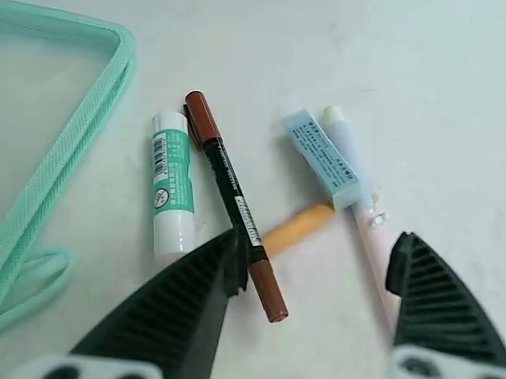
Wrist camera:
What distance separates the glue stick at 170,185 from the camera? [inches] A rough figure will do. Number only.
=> 8
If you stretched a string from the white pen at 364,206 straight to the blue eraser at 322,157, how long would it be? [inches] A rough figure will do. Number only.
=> 1
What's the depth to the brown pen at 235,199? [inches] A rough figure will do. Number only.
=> 8
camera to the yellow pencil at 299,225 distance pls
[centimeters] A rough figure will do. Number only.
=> 20
